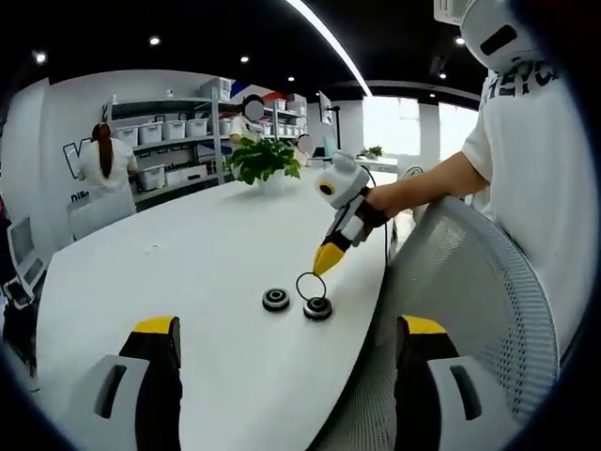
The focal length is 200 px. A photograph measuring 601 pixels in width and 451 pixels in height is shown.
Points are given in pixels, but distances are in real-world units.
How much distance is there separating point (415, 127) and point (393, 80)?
154.3cm

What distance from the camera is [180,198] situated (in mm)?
1076

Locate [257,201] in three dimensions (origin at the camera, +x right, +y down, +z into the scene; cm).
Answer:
(-17.1, -12.3, 87.6)

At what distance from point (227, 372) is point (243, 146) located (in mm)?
982

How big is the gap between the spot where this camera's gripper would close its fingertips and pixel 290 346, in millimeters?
149

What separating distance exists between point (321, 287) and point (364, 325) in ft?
0.366

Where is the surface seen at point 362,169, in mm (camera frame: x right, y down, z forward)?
(106, -94, 294)

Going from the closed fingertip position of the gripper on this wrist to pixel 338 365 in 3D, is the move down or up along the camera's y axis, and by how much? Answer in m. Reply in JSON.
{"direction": "down", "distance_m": 0.107}

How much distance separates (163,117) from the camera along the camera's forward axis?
199.7 cm

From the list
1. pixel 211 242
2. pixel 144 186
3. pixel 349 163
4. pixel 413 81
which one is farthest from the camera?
pixel 413 81

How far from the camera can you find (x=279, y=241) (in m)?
0.514

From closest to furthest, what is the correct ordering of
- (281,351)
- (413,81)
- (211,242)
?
(281,351)
(211,242)
(413,81)

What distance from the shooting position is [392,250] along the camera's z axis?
479 mm

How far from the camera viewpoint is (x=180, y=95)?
85.51 inches

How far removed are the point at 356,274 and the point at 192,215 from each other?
689 millimetres

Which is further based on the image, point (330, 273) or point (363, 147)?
point (363, 147)

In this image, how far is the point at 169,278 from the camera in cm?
36.0

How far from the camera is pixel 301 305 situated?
0.986 ft

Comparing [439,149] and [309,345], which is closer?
[309,345]

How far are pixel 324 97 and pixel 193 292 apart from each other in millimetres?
2355

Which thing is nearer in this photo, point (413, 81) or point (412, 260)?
point (412, 260)

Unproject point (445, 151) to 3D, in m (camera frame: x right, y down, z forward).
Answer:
(4.226, -2.180, 4.129)

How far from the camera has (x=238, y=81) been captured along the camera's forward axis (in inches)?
119.23

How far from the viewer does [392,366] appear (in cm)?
17.3

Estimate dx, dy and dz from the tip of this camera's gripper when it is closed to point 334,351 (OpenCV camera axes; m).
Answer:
(0.046, 0.099, 0.101)

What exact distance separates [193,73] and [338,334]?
148.30 inches

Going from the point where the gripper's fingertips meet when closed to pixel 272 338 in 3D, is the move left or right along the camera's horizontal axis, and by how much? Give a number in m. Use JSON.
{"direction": "left", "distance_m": 0.035}
